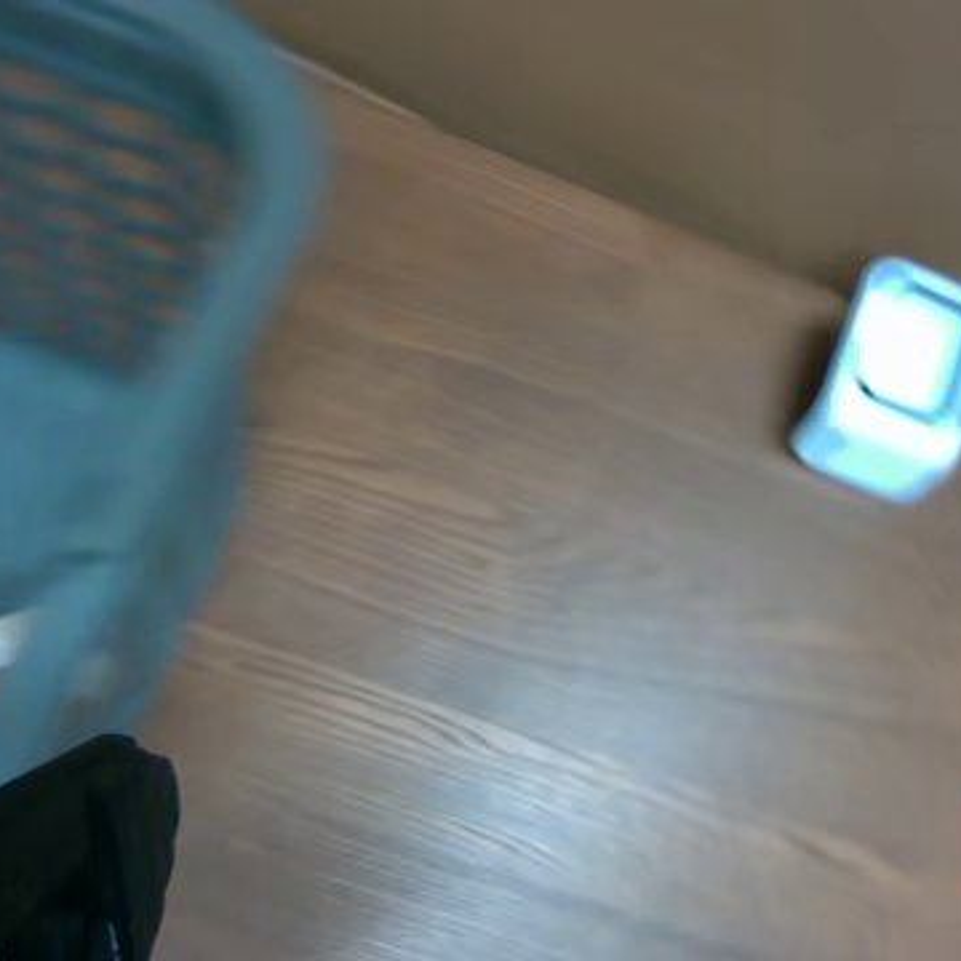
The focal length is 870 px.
How far ahead along the tool axis is the grey plastic lattice basket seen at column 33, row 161 from the TCP?
A. 273 millimeters
B. 530 millimeters
A. 273 millimeters
Which way must you shift to be aligned with the grey plastic lattice basket: left or right?
A. left
B. right
A. left
